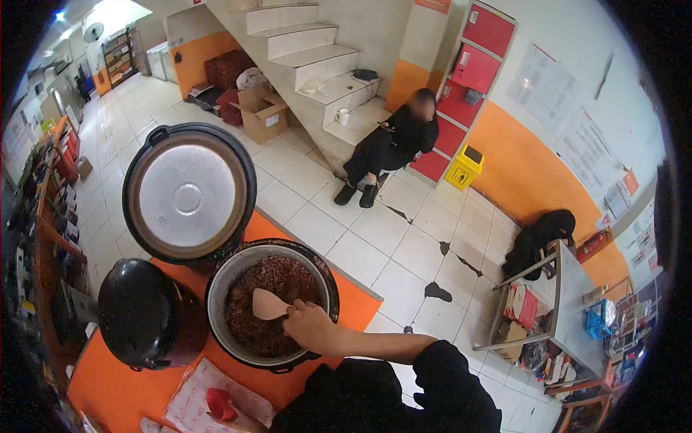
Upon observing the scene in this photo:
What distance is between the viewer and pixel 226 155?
0.360m

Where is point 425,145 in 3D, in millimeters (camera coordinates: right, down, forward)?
(701, -530, 1525)

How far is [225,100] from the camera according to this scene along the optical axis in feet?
6.571

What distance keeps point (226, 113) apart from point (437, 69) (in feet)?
7.030

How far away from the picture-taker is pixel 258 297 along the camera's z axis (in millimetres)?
453

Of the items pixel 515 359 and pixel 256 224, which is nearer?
pixel 256 224

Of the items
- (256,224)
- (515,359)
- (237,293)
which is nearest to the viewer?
(237,293)

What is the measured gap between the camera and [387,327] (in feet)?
4.328

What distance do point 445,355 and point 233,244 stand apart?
18.40 inches

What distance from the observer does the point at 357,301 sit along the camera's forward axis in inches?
22.31

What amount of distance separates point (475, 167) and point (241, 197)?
218.3 centimetres

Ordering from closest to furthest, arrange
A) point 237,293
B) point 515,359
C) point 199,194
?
point 199,194 → point 237,293 → point 515,359

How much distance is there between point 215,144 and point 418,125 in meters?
1.434

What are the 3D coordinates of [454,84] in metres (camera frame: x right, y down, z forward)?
(0.855, -0.923, 1.185)

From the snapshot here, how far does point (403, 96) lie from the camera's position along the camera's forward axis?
4.733 feet

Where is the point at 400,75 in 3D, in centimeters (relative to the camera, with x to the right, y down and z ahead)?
(49.0, -102.0, 132.4)

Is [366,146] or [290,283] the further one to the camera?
[366,146]

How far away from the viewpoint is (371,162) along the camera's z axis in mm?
1599

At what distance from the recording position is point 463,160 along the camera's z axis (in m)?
1.796

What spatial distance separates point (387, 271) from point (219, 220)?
136.1 centimetres

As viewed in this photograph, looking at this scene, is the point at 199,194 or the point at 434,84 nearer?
the point at 199,194

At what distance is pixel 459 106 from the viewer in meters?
1.323

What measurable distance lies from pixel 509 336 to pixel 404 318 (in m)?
0.903
